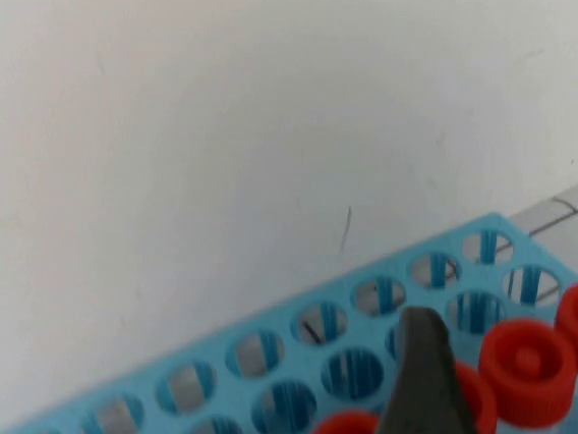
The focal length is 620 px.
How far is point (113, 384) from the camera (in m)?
0.277
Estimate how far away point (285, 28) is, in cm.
27.8
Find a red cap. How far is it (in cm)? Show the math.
Location: (527, 362)
Edges: (479, 373), (576, 373)
Size in the image = 576 - 479 = 97 px
Actual size ~ 2.8 cm
Distance = focal length * actual size / size in the image = 620 * 2.8 / 97 = 17.9 cm
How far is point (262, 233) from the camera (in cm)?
33.0
